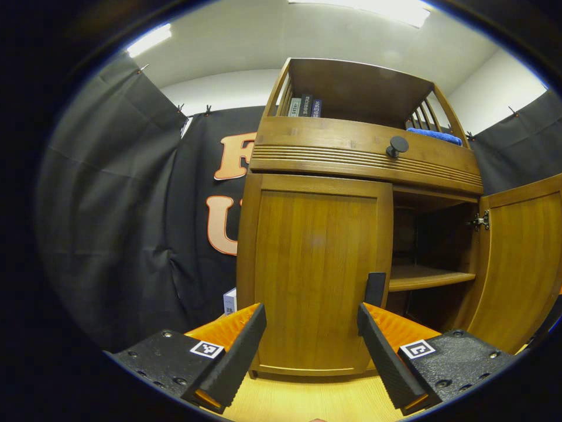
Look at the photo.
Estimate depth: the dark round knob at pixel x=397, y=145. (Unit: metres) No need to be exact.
0.26 metres

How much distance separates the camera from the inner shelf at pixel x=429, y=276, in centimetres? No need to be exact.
31 centimetres

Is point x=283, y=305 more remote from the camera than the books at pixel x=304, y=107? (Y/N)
N

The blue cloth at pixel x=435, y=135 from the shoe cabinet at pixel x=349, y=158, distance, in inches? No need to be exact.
11 inches

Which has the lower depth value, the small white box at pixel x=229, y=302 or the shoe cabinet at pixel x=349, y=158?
the shoe cabinet

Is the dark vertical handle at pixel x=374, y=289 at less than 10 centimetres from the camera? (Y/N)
N

